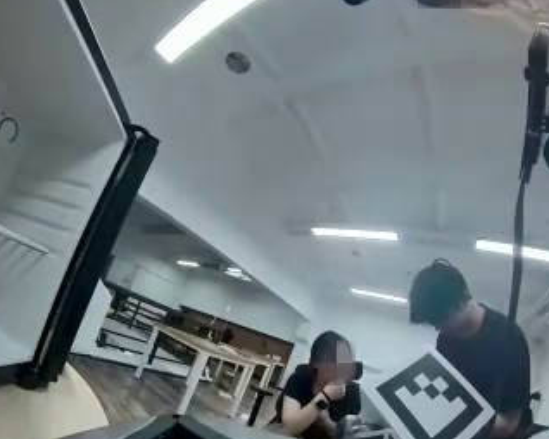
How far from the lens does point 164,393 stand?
7.720ft

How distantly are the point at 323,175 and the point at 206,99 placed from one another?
6.288 feet

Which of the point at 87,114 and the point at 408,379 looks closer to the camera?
the point at 408,379

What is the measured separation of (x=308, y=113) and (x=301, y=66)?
1.937ft

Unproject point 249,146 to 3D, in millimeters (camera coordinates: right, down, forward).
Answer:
(-309, -1010, 3736)

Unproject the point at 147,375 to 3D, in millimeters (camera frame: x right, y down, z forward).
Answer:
(-1511, 1973, 2636)

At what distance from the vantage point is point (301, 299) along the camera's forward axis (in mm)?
5918

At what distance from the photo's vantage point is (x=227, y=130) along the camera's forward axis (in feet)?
11.51

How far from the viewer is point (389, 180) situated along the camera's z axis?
3.86m

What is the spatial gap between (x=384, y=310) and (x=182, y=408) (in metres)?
5.19

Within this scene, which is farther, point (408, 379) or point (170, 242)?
point (170, 242)

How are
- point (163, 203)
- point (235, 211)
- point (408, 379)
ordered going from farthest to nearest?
1. point (235, 211)
2. point (163, 203)
3. point (408, 379)

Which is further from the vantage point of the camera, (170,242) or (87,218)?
(170,242)

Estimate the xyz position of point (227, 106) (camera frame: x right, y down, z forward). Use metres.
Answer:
(-0.507, -1.402, 3.248)

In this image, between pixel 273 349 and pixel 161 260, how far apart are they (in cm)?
311.6

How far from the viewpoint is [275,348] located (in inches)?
212.43

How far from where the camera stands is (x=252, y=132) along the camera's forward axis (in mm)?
3587

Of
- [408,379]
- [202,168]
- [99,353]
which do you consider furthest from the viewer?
[202,168]

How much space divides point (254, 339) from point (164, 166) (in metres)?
3.92

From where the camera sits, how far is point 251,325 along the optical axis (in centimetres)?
532.6

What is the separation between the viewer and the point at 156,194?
323.5cm

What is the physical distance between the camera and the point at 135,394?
1894mm

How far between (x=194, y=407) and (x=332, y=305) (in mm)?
4350
